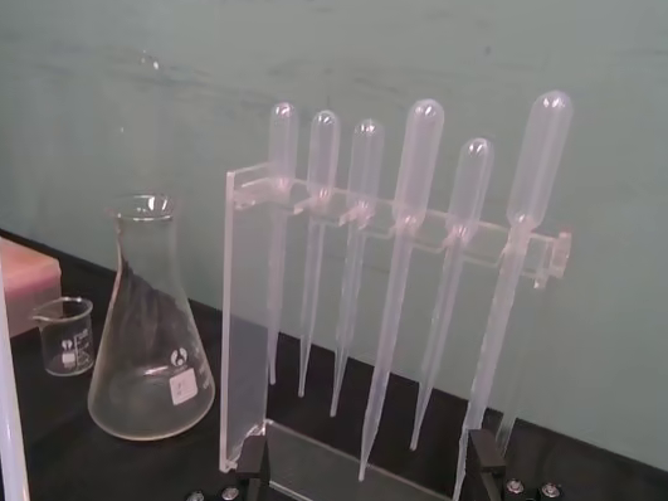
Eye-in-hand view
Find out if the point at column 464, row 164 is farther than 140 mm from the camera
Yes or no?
yes
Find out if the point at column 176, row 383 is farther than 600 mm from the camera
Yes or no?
no
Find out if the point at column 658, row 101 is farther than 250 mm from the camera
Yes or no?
yes
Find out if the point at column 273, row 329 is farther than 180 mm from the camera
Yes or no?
yes
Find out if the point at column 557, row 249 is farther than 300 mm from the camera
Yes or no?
no
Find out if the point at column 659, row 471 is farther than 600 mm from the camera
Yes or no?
no
